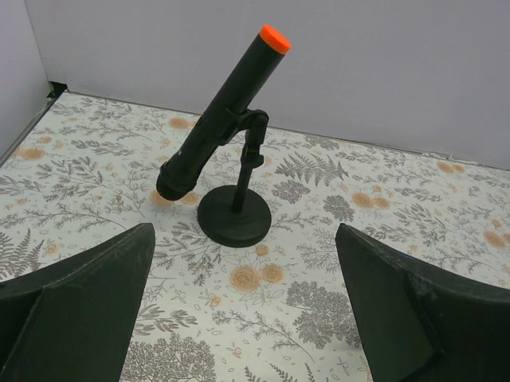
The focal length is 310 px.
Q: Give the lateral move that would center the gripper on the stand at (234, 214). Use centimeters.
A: 2 cm to the left.
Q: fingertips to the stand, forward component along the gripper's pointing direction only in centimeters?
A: 20 cm.
